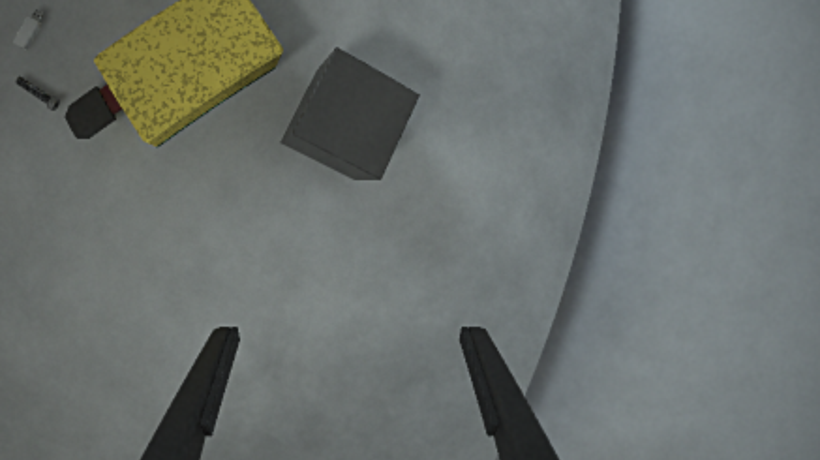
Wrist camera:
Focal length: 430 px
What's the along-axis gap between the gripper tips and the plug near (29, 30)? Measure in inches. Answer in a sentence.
Measured along the approach axis, the fingertips are short of the plug near (29, 30) by 5.7 inches.

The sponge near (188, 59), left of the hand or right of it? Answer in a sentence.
Relative to the gripper, the sponge near (188, 59) is on the left.

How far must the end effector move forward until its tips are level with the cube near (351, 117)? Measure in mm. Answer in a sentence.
Along the tool axis, the cube near (351, 117) sits beyond the tool tip by 131 millimeters.

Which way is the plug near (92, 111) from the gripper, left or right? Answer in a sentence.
To bring the tool in line with the plug near (92, 111), nudge it left.

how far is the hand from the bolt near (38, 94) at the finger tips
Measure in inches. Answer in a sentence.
The bolt near (38, 94) lies roughly 9.8 inches from the fingertips.

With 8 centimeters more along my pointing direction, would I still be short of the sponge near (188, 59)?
yes

